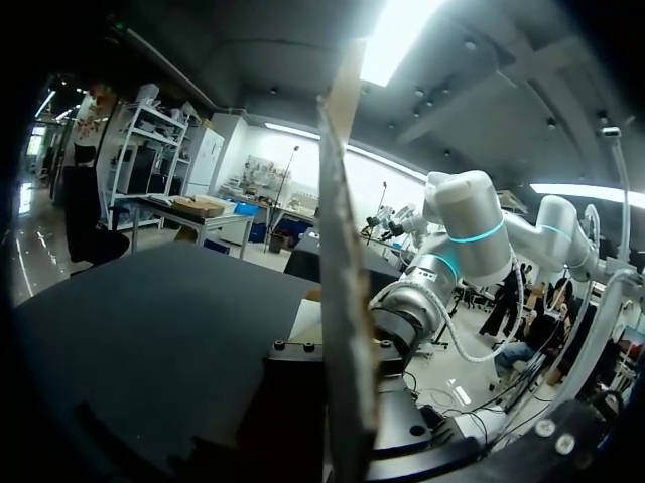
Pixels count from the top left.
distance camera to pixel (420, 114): 9.1 ft.
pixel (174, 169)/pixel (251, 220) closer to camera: Pixel (251, 220).
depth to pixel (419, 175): 15.7 ft.
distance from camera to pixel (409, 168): 15.2 ft.
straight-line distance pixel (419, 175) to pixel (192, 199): 16.3 ft.
